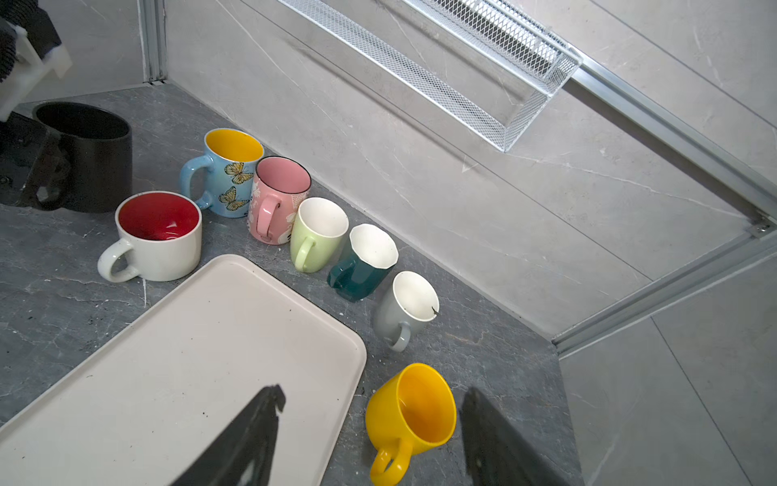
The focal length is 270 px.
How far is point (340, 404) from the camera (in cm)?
36.8
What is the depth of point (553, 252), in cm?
58.5
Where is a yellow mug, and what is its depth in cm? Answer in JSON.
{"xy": [411, 409], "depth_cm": 37.1}
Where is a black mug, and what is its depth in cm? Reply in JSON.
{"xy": [106, 130], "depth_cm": 32.7}
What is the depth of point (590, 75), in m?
0.422
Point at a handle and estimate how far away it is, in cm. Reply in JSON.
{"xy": [122, 245], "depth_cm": 30.9}
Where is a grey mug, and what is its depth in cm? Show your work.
Pixel: (408, 322)
Opposite edges: (377, 335), (428, 283)
Apparent size = sqrt((428 - 377)^2 + (335 - 283)^2) = 73 px
Actual size: about 11.5 cm
Depth = focal length * actual size / apparent size = 270 * 11.5 / 73 = 42.5 cm
